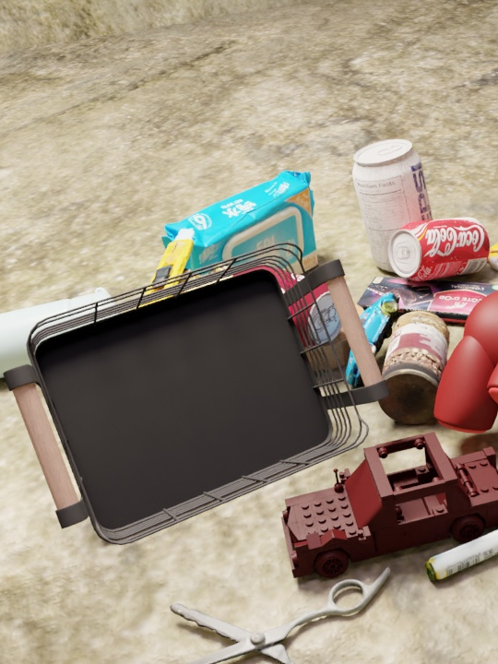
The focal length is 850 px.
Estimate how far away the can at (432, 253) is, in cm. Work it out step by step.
Endpoints: (388, 256), (489, 241)
Real span ≈ 11.2 cm
Span in the image = √((489 − 388)² + (256 − 241)²) = 102 px
Depth = focal length × real span ÷ span in the image = 850 × 11.2 ÷ 102 = 93.3 cm
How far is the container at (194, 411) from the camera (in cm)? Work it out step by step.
Endpoints: (36, 453), (362, 329)
Real span ≈ 26.2 cm
Span in the image = √((362 − 36)² + (453 − 329)²) = 349 px
Depth = focal length × real span ÷ span in the image = 850 × 26.2 ÷ 349 = 63.8 cm
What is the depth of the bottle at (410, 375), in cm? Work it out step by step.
Endpoints: (424, 311), (403, 424)
Real span ≈ 10.5 cm
Span in the image = √((424 − 403)² + (424 − 311)²) = 115 px
Depth = focal length × real span ÷ span in the image = 850 × 10.5 ÷ 115 = 77.6 cm
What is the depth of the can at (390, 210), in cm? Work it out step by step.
Endpoints: (361, 148), (391, 271)
Real span ≈ 14.4 cm
Span in the image = √((391 − 361)² + (271 − 148)²) = 127 px
Depth = focal length × real span ÷ span in the image = 850 × 14.4 ÷ 127 = 96.4 cm
